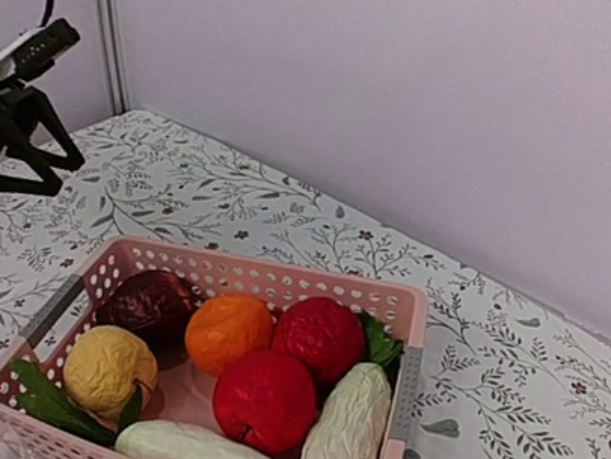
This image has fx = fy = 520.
### checking depth order, the spot at (91, 323) or the spot at (377, 36) nearer the camera?
The spot at (91, 323)

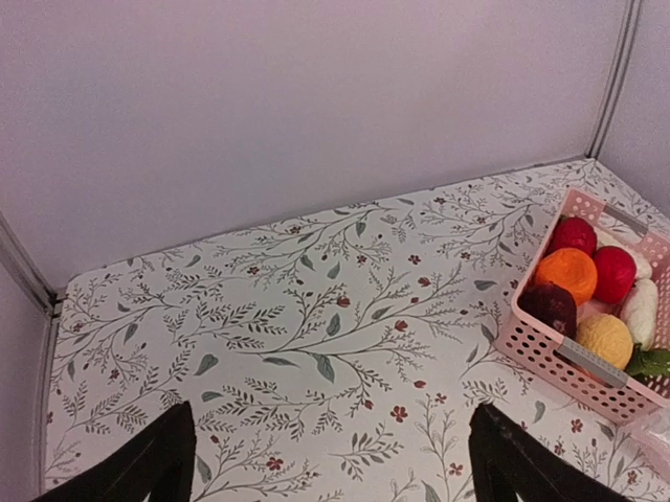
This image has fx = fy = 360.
### checking depth order, the spot at (294, 370) or the spot at (515, 183) nearer the camera?
The spot at (294, 370)

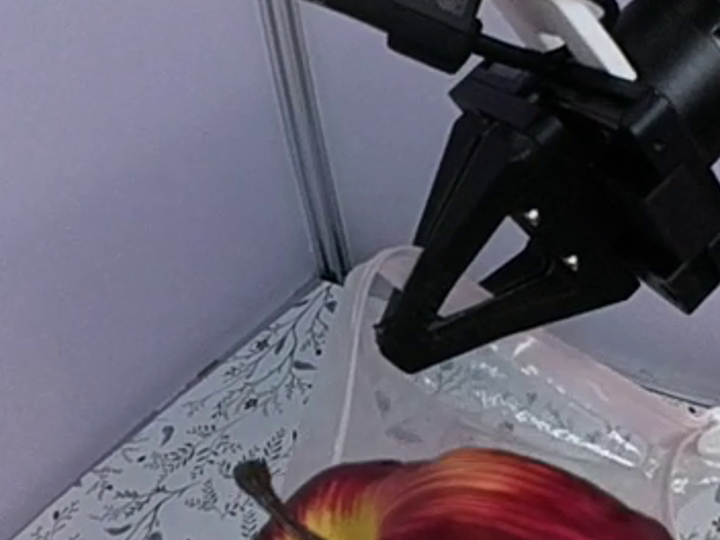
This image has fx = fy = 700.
### checking depth order, the spot at (334, 201) or the spot at (496, 313) nearer the camera?
The spot at (496, 313)

